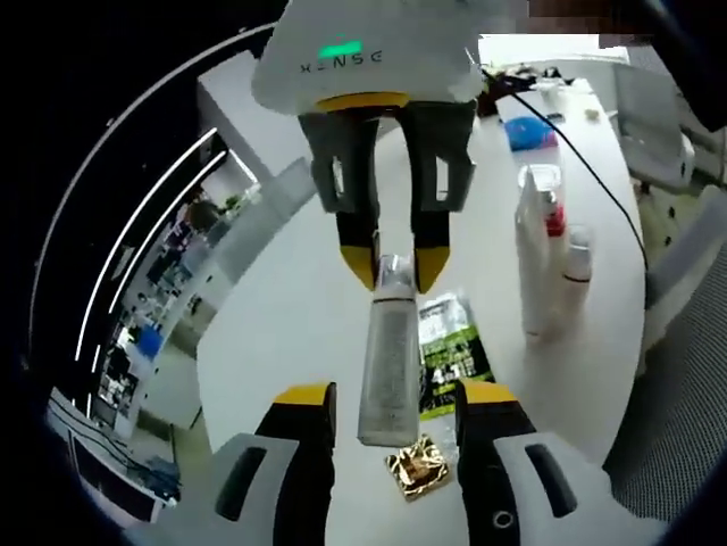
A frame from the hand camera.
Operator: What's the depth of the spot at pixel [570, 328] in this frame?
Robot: That's 20.8 cm.
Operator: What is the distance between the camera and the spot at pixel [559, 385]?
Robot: It's roughly 18.1 cm from the lens.
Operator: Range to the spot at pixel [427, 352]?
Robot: 29.0 cm from the camera.
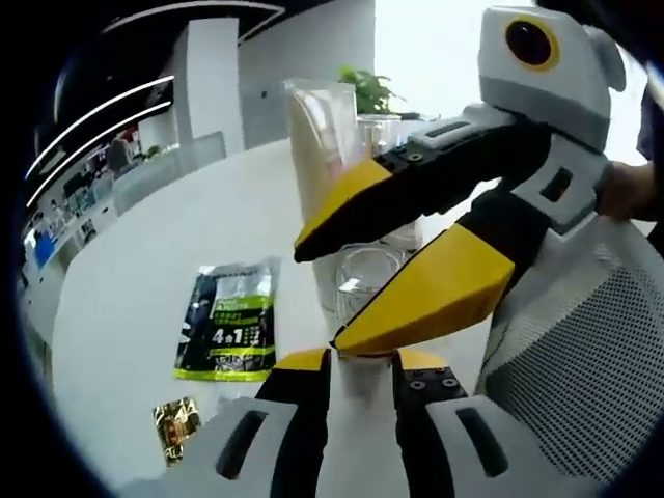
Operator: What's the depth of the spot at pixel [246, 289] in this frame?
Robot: That's 22.6 cm.
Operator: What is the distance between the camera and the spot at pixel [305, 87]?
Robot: It's roughly 7.3 cm from the lens.
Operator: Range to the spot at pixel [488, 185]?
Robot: 49.0 cm from the camera.
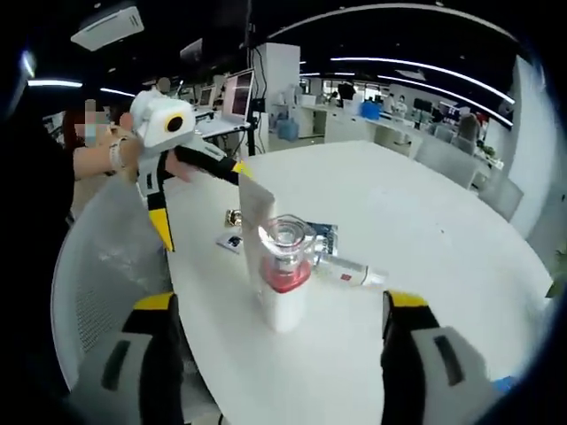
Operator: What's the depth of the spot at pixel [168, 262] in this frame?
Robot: That's 29.8 cm.
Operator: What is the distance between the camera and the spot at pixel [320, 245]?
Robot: It's roughly 33.9 cm from the lens.
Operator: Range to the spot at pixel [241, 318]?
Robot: 22.6 cm from the camera.
